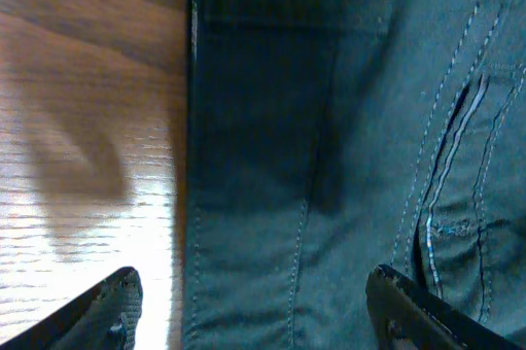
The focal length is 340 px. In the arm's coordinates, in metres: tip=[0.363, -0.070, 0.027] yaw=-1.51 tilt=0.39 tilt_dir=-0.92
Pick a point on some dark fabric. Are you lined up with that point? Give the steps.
Dark fabric: at (387, 89)
Going straight down, the gripper lands at: (221, 229)
Offset right in the picture ~ 0.070 m
Offset up in the picture ~ 0.054 m
Picture right, in the arm's axes = (cos(yaw), sin(yaw)) = (cos(-1.51), sin(-1.51)) = (0.061, -0.998)
Picture up, in the arm's axes = (-sin(yaw), cos(yaw)) = (0.998, 0.061)
Move = offset right * picture right + offset up * picture up = 0.070 * (0.061, -0.998) + 0.054 * (0.998, 0.061) = (0.058, -0.067) m
Goal = tip + move = (0.363, -0.070) + (0.058, -0.067) = (0.421, -0.137) m
Length of the move = sqrt(0.058**2 + (-0.067)**2) = 0.089 m
Lined up (within 0.02 m)? 0.089 >= 0.02, so no
